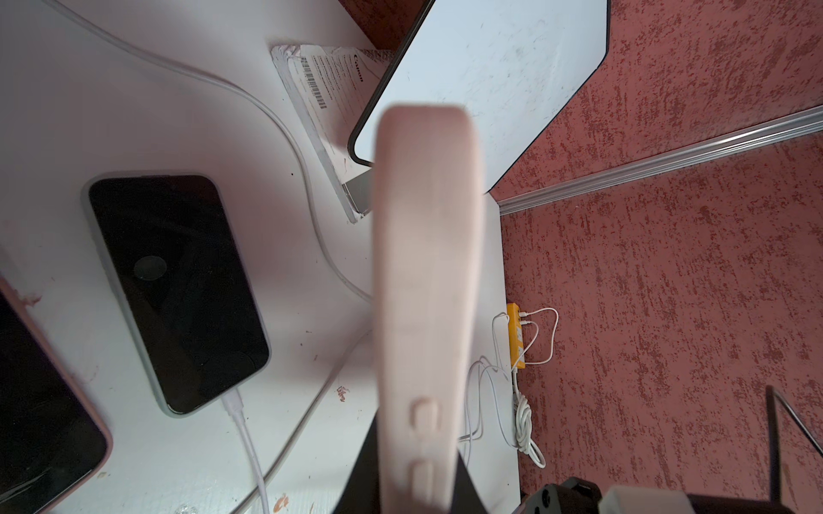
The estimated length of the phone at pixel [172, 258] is 14.7 centimetres.
